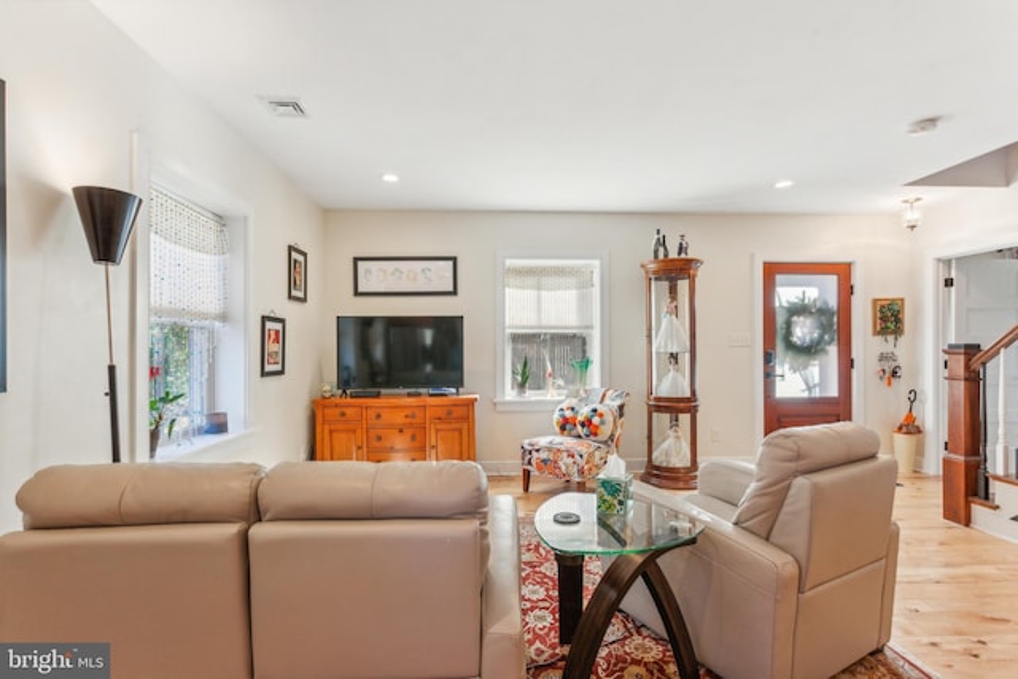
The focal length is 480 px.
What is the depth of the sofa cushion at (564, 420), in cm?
401.2
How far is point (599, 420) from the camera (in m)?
3.795
